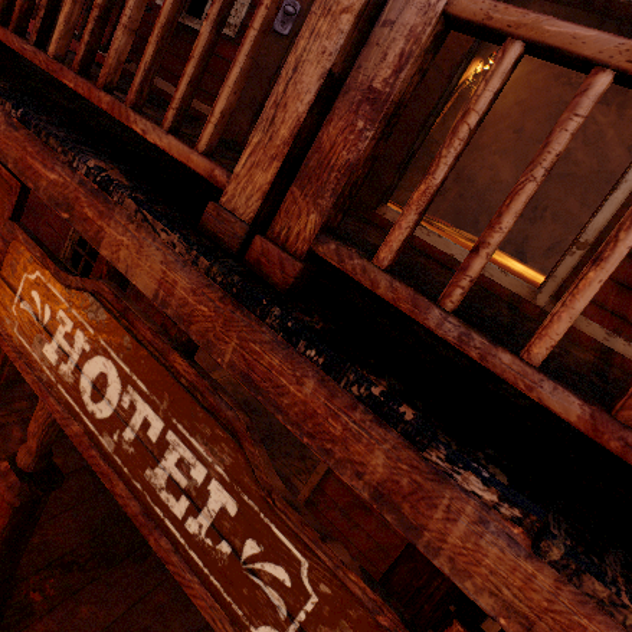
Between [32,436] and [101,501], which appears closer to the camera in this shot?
[32,436]

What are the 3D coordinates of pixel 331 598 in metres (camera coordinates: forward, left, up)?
(1.31, -0.03, -0.72)

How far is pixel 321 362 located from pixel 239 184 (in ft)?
2.09

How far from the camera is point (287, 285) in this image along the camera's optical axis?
138 cm

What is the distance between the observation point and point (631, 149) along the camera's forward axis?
13.3 metres

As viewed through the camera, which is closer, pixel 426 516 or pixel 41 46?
pixel 426 516

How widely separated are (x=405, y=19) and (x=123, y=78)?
5.25m

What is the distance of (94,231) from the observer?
5.15 feet

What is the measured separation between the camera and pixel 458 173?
11173 mm

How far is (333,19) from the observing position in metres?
1.24

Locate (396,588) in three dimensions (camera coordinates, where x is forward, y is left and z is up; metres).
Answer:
(1.83, -0.27, -0.95)

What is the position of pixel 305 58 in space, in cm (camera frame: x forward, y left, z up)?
(129, 3, 77)

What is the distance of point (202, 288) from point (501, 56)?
3.31ft

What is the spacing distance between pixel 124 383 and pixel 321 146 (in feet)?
3.42

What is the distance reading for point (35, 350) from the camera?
70.9 inches

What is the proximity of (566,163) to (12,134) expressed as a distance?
51.1 ft

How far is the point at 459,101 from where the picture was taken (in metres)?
8.13

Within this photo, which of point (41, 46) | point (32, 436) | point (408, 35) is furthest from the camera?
point (32, 436)

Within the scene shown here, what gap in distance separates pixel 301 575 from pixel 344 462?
36cm

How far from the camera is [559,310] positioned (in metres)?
1.14

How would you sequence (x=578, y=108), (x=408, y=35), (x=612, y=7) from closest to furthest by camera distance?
(x=578, y=108), (x=408, y=35), (x=612, y=7)

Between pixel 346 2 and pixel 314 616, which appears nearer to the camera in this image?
pixel 346 2

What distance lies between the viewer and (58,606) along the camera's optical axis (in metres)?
3.98
